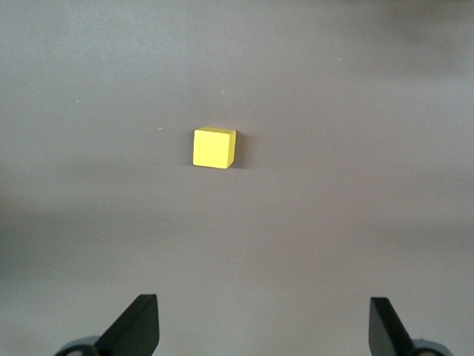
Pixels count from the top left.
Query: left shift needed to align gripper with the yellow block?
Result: yes
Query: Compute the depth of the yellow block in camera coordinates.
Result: roughly 49.5 centimetres
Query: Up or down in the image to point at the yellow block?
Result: up
